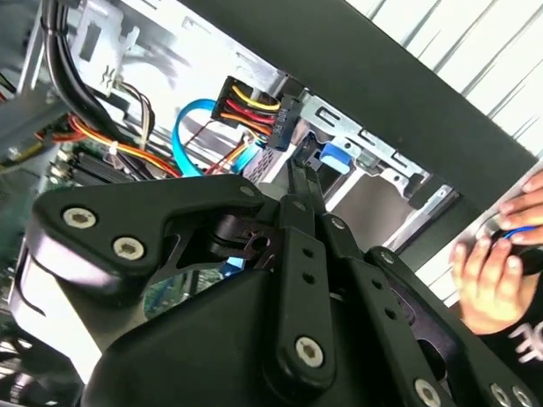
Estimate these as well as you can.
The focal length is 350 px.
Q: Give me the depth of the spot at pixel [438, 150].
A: ~0.171 m.
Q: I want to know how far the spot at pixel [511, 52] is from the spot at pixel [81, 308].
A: ~0.387 m.
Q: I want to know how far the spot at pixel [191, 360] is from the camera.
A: ~0.060 m.
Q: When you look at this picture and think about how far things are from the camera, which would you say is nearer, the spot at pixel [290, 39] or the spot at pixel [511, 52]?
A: The spot at pixel [290, 39].
